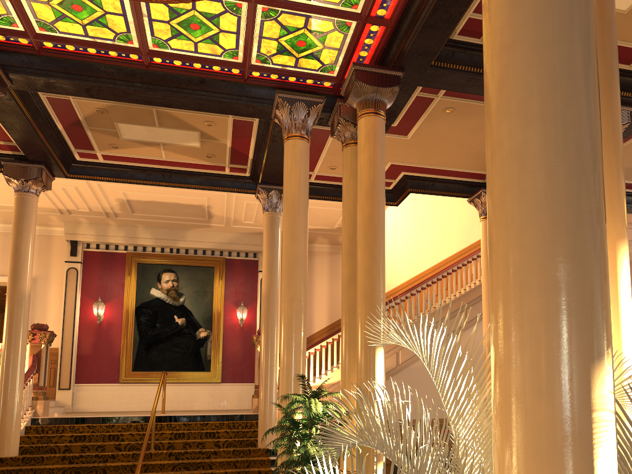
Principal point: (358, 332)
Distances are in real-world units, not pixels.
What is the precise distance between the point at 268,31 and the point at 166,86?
1678mm

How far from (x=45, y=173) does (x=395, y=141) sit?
6143mm

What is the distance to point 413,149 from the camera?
952 centimetres

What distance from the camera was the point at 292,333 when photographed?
694 centimetres

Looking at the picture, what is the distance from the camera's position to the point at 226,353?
1459cm

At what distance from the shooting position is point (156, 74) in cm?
707

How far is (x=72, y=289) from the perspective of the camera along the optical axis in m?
13.7

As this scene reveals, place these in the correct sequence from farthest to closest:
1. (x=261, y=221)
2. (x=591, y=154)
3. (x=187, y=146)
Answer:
(x=261, y=221)
(x=187, y=146)
(x=591, y=154)

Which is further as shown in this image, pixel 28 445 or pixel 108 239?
pixel 108 239

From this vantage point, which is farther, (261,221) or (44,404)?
(261,221)

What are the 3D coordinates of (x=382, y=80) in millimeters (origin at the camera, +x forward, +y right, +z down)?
(6612, 253, -3106)

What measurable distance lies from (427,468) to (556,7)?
1582 mm

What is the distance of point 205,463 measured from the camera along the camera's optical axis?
30.1 feet

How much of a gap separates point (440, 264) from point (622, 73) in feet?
31.8

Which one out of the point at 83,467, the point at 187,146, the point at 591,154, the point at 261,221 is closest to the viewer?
the point at 591,154

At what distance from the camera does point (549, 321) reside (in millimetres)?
1485

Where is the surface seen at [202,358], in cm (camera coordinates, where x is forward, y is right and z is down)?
(1440, -418, 69)

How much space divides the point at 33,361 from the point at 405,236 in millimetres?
10585

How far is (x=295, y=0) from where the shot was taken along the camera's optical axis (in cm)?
588

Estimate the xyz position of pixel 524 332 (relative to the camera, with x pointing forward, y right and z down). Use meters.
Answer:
(1.51, 0.47, 0.00)

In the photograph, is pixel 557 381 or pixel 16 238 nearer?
pixel 557 381

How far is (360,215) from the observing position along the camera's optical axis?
657 cm

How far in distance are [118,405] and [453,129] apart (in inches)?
412
